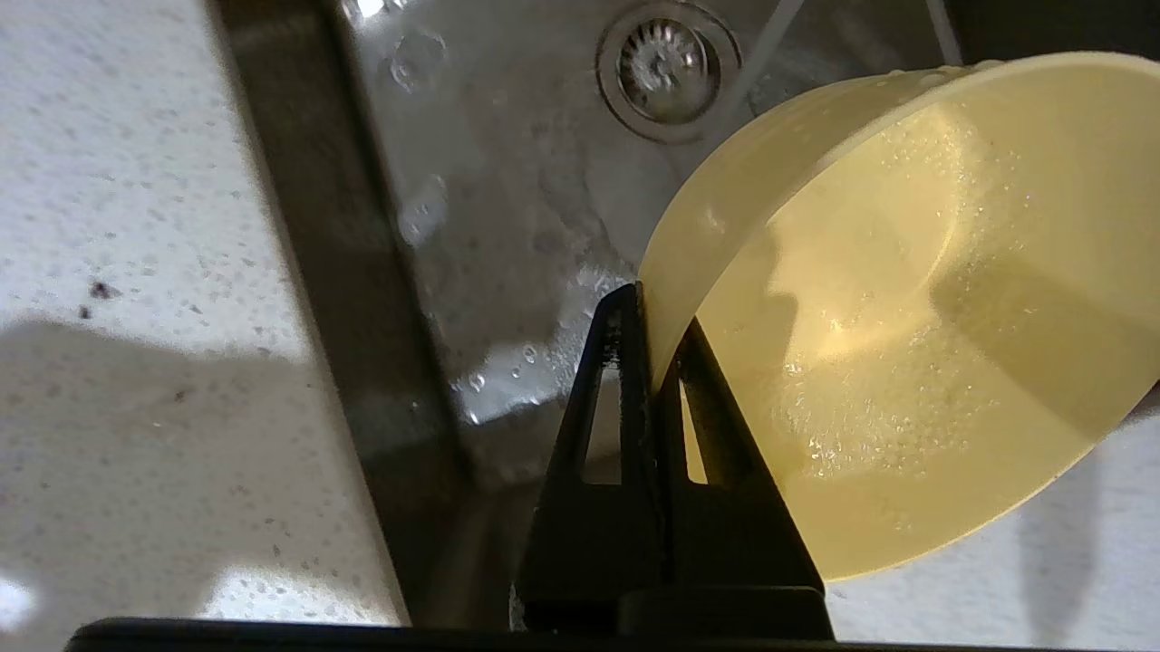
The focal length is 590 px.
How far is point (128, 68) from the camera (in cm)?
21.4
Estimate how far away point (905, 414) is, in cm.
16.6
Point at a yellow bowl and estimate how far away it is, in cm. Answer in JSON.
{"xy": [903, 245], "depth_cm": 16.1}
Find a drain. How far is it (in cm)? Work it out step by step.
Pixel: (666, 55)
Edges: (604, 32), (715, 98)
Size in the image = sqrt((715 - 604)^2 + (98 - 32)^2) = 129 px
Physical size: about 10.2 cm
Distance from the camera = focal length * physical size / size in the image = 590 * 10.2 / 129 = 46.7 cm
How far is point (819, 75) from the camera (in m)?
0.48
